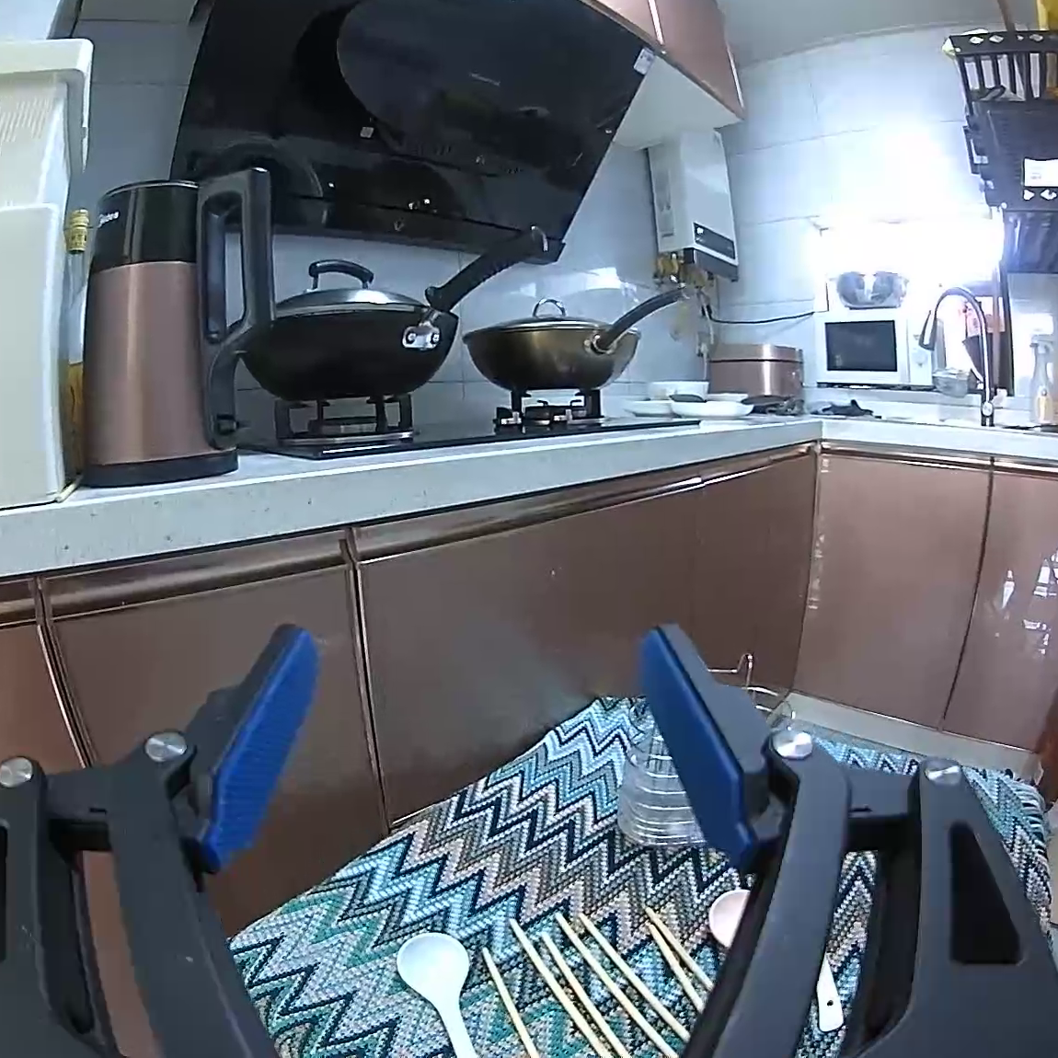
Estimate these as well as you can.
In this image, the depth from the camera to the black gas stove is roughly 756 mm.
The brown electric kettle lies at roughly 395 mm from the camera.
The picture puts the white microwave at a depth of 1427 mm.
